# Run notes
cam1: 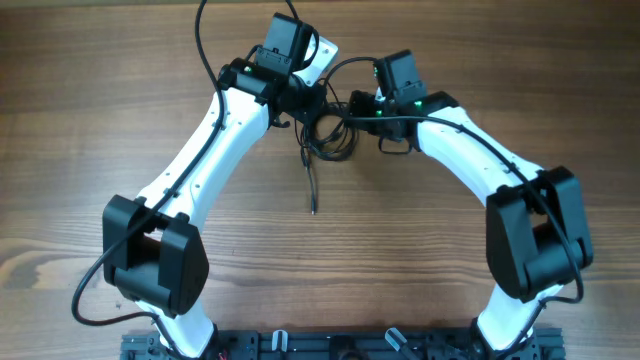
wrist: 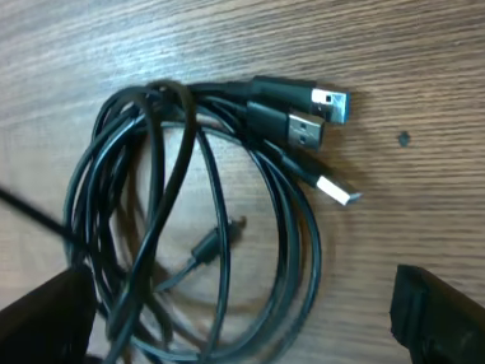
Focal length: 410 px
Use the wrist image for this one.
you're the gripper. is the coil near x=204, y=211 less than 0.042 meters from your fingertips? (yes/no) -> No
